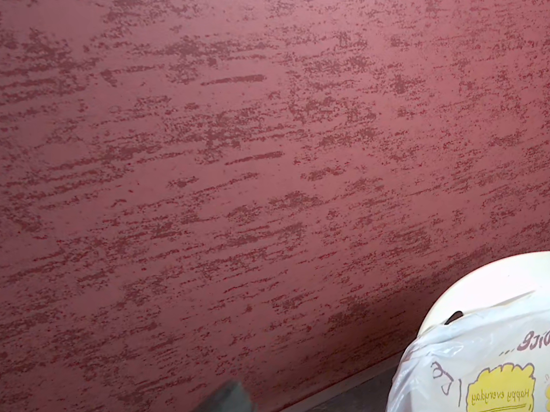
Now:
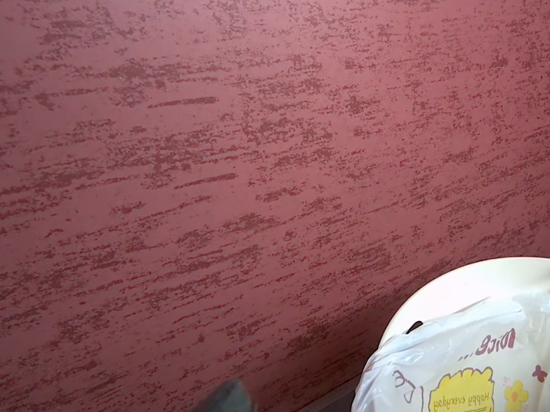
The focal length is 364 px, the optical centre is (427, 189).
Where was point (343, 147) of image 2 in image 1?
[387, 127]
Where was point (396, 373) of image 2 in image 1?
[434, 364]
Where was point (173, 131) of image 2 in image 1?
[223, 108]
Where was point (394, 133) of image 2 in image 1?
[438, 114]
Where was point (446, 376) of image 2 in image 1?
[485, 370]
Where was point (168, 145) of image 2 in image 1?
[219, 122]
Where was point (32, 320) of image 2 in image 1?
[102, 282]
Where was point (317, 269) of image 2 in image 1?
[358, 249]
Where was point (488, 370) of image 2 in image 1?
[529, 366]
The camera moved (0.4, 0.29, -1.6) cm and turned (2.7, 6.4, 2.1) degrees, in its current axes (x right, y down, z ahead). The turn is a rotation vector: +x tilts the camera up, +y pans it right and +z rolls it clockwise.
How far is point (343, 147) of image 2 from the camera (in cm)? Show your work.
Match in image 1: (387, 127)
Lens distortion: small
Corrected for the turn = (387, 127) rotated by (-2.7, -6.4, -2.1) degrees = (344, 146)
Disparity in x = 344 - 343 = 1 px, too small to triangulate
Depth ~ 51.7 cm
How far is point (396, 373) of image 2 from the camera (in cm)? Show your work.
Match in image 1: (434, 364)
Lens distortion: small, but non-square pixels can throw off triangulation
Depth ~ 28.6 cm
